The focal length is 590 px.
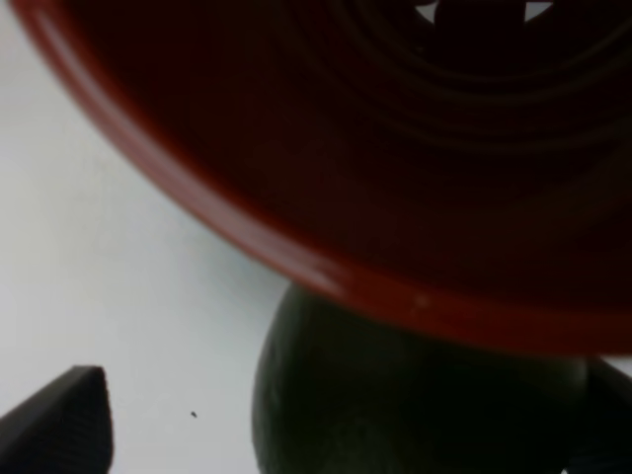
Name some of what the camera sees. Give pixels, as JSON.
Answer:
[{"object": "red cup", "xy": [395, 148]}]

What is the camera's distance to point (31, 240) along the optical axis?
0.522ft

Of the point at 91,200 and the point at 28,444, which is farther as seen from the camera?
the point at 91,200

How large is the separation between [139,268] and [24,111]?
1.87 inches

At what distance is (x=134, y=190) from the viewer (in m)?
0.148

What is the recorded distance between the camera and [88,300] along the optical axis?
0.162 meters

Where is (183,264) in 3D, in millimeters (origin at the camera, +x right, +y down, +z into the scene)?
(-34, 6, 152)

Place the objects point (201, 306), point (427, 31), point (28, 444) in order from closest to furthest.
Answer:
point (28, 444) < point (427, 31) < point (201, 306)

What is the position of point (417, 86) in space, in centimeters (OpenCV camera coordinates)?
(2.2, -3.3, 12.7)

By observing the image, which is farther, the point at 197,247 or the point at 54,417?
the point at 197,247

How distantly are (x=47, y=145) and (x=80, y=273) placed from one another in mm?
34

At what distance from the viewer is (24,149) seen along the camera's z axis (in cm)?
15.1

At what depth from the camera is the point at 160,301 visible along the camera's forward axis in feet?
0.518

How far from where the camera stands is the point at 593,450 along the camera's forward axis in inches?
4.18

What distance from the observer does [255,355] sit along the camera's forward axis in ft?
0.513

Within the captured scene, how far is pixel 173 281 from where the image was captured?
0.508 feet

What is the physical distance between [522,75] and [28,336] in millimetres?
144

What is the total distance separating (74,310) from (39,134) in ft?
0.156
